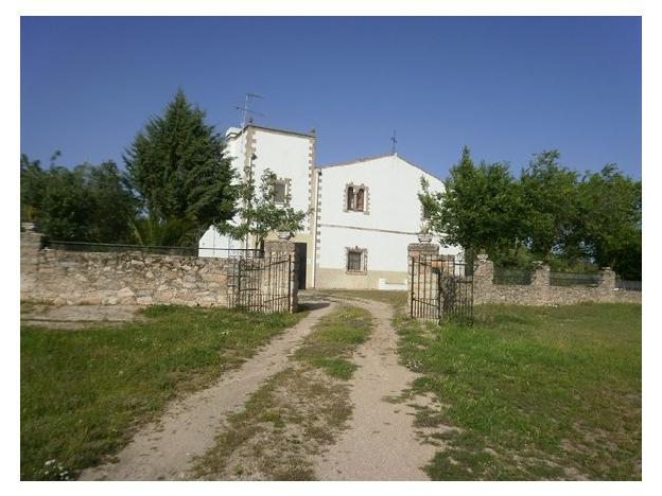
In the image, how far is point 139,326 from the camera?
8.67 metres

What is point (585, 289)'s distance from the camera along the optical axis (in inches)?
871

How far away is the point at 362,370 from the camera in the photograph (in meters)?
6.66

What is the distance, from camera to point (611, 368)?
7178 mm

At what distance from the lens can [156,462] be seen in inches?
145

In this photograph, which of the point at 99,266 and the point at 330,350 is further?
the point at 99,266

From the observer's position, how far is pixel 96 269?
10.9 m

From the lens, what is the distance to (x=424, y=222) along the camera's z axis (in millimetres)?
26195

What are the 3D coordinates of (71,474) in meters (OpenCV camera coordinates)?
(-2.16, 1.88, 3.45)

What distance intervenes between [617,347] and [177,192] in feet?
55.8

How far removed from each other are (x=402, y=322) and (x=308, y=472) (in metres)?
7.69

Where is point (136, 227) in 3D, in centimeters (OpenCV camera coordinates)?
(-638, -68, 1362)

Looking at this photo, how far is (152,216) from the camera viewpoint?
16023 millimetres

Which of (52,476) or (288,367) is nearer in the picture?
(52,476)

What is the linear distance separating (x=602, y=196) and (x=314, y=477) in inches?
1240

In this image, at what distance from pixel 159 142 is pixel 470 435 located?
18655mm

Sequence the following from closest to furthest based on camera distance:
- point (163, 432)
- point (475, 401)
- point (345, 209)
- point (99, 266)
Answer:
point (163, 432) → point (475, 401) → point (99, 266) → point (345, 209)

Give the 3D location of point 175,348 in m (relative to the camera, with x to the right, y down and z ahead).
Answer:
(-2.69, 1.74, 7.20)

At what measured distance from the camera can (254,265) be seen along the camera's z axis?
38.4 ft

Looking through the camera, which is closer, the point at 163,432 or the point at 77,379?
the point at 163,432

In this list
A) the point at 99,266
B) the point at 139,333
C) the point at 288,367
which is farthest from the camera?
the point at 99,266

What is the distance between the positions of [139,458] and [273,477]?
126 centimetres

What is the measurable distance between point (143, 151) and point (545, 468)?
19626 mm
